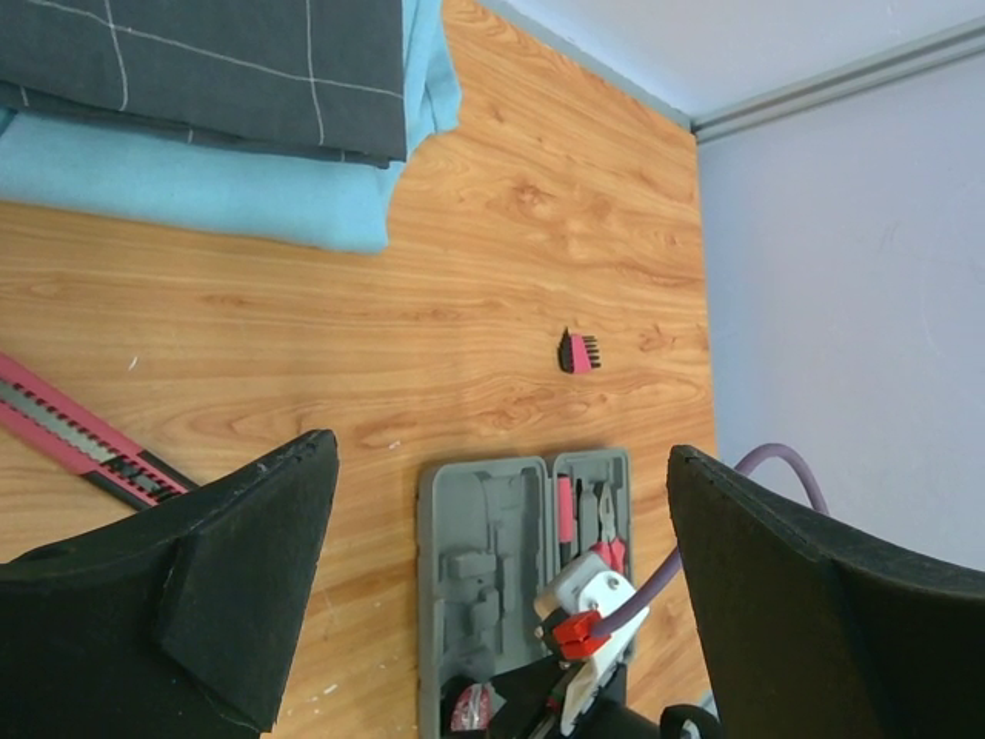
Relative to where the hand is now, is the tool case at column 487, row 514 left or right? left
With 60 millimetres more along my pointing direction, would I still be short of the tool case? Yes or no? yes
